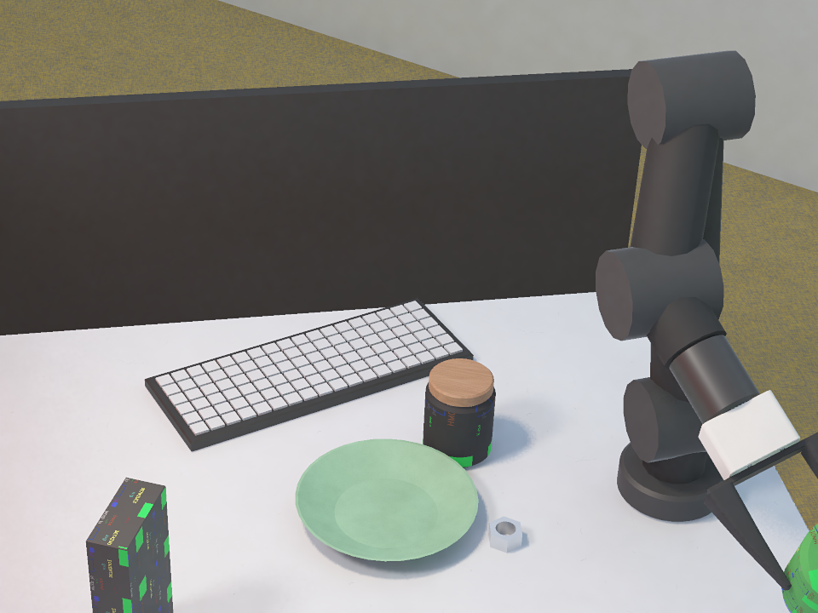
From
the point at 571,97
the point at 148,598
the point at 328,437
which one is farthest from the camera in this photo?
the point at 571,97

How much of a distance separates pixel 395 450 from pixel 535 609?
0.255 metres

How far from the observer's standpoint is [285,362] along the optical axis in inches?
77.19

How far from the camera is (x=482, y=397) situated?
5.891 feet

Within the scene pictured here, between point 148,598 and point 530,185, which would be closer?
point 148,598

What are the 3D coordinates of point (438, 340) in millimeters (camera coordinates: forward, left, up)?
(2008, -35, -41)

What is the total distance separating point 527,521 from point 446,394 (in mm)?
157

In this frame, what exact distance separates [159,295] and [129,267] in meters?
0.060

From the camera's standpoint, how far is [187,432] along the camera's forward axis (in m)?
1.855

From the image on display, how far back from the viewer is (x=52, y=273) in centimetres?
224.0

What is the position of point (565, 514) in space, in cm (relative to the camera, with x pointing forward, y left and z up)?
(179.1, -16.4, -21.9)

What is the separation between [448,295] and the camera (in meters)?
2.375

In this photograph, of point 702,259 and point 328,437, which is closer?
point 702,259

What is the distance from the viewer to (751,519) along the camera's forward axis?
1528mm

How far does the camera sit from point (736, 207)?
13.183 feet

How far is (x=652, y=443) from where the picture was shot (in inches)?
68.43

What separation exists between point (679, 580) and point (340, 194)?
77.0 centimetres
